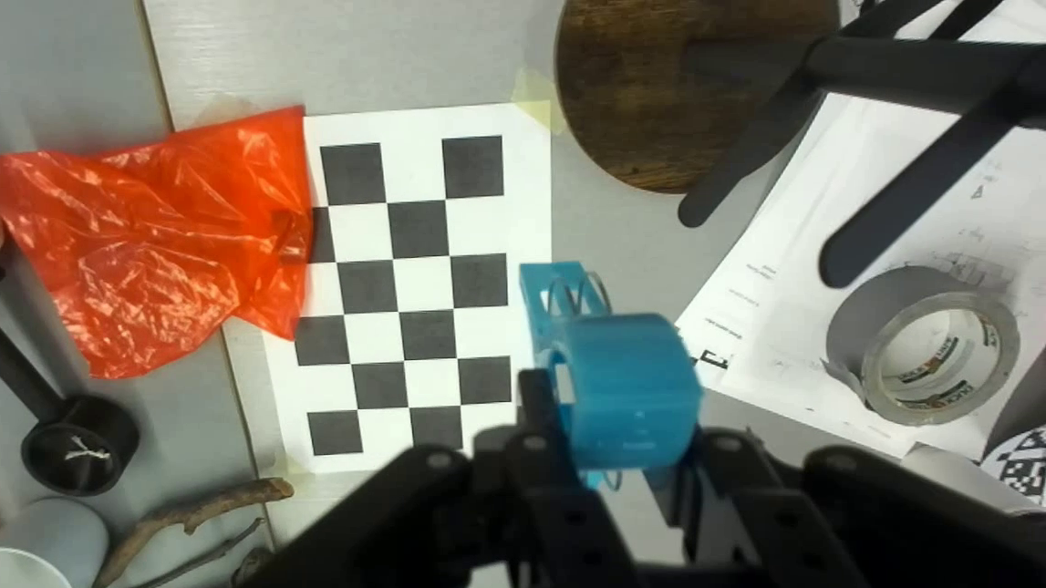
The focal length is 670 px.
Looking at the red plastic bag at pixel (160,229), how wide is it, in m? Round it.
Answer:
Approximately 0.18 metres.
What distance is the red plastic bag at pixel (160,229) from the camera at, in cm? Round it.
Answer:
Approximately 44 centimetres.
